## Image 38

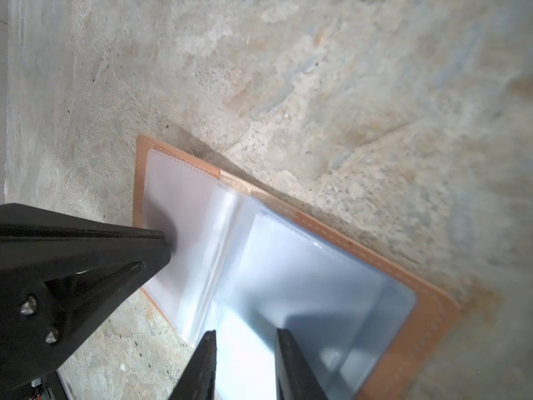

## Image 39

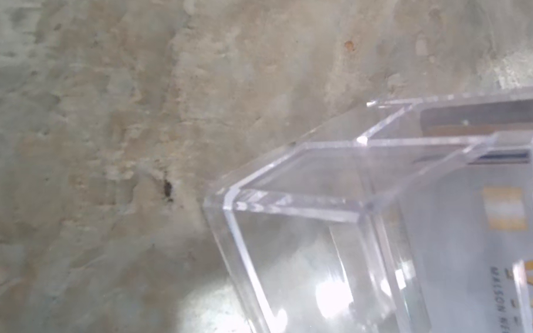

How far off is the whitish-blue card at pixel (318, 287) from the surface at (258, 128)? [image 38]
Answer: ~7.2 cm
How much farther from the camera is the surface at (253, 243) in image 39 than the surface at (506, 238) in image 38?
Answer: 4.5 cm
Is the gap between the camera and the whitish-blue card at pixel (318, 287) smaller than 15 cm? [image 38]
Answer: yes
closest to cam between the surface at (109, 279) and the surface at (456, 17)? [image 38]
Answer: the surface at (456, 17)
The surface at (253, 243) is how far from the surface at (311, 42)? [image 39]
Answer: ~5.7 cm
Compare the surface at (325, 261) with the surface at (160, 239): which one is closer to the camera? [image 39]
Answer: the surface at (160, 239)
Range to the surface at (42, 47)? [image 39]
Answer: ~8.9 cm
